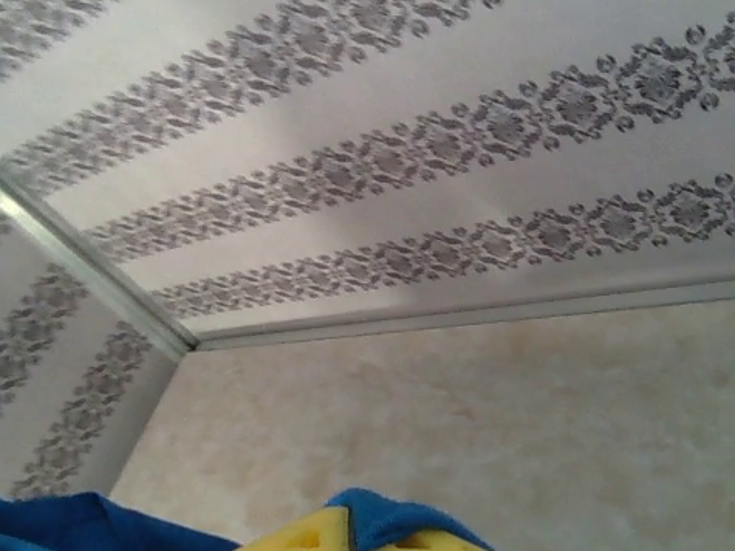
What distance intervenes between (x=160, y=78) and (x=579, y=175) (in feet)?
1.323

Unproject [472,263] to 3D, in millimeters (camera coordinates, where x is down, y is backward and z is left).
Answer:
(-12, -663, -113)

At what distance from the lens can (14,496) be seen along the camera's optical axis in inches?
29.68

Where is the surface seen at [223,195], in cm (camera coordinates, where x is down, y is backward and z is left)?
(-9.1, -70.1, 16.5)

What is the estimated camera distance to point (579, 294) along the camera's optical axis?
2.061 feet

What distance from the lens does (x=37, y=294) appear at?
2.686ft

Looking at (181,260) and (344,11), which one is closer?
(344,11)

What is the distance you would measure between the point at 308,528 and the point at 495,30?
1.490 ft

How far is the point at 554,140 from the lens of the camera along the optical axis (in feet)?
1.708

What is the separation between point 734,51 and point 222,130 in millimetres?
445

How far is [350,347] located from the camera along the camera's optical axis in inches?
29.73

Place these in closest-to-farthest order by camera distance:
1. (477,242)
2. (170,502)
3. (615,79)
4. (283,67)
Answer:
(615,79)
(283,67)
(477,242)
(170,502)

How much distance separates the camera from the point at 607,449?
19.68 inches

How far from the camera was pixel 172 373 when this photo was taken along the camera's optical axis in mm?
968

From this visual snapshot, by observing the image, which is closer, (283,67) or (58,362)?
(283,67)

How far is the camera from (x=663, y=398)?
50.5 centimetres

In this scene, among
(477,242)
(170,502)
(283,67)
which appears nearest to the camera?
(283,67)

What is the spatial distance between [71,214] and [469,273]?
0.538 metres

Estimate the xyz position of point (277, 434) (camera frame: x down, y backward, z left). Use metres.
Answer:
(0.190, -0.717, 0.107)

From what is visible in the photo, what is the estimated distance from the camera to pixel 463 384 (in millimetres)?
626

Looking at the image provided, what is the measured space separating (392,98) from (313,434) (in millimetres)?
375

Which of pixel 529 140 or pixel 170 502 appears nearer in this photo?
pixel 529 140

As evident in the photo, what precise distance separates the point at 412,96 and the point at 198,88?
0.212 meters
